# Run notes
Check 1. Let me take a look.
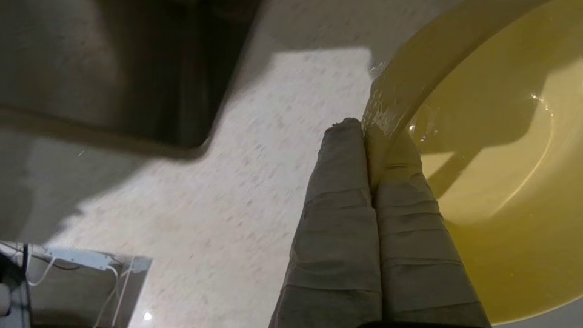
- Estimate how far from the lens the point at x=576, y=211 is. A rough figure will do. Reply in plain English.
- About 17 cm.
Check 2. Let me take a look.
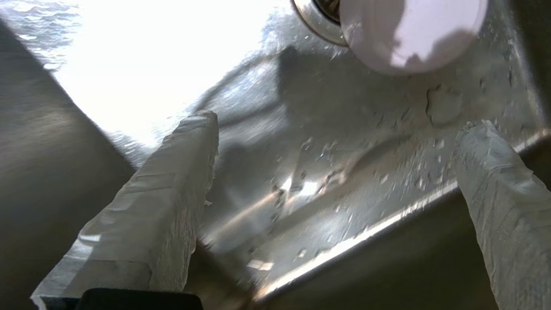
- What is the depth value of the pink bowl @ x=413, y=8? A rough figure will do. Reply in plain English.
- I'd estimate 26 cm.
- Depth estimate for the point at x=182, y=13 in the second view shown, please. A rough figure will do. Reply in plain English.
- I'd estimate 31 cm.
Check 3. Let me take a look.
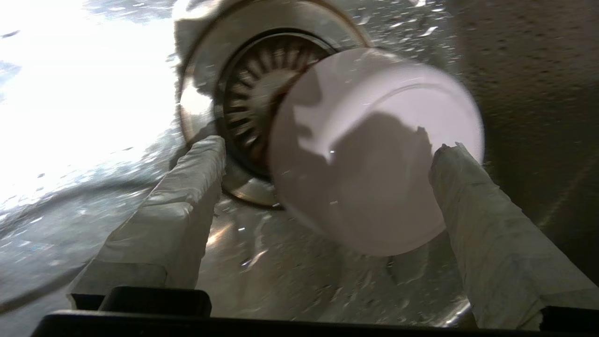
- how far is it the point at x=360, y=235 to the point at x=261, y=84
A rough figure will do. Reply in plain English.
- Estimated: 10 cm.
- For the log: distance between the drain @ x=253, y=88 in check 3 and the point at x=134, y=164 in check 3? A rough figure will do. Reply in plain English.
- Just about 7 cm.
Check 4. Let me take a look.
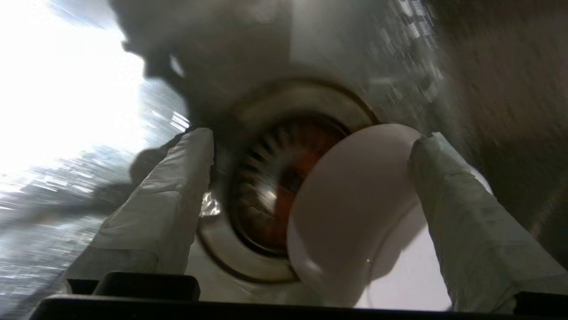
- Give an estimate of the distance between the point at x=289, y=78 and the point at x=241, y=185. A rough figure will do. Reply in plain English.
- About 6 cm apart.
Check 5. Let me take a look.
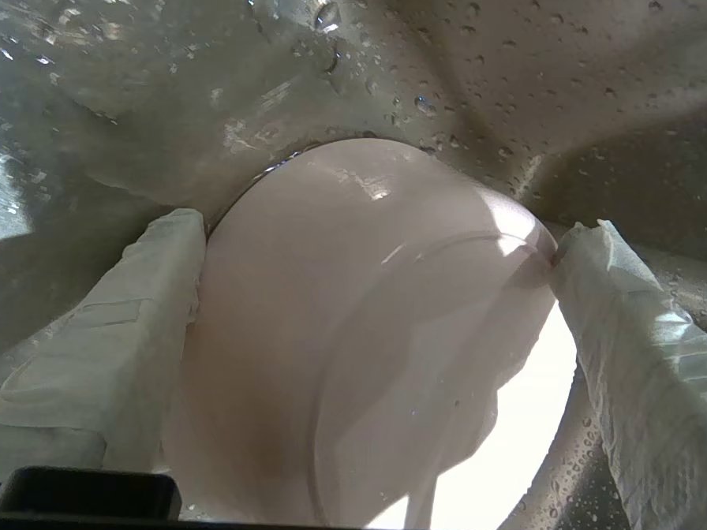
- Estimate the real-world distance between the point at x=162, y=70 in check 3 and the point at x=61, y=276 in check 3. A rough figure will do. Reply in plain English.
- approx 12 cm
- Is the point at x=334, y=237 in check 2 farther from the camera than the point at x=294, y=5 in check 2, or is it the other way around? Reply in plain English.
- It would be the point at x=334, y=237 in check 2.
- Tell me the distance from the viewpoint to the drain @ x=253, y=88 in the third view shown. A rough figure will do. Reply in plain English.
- Depth: 17 cm.
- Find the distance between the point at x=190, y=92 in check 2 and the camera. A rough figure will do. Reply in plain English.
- 33 cm.
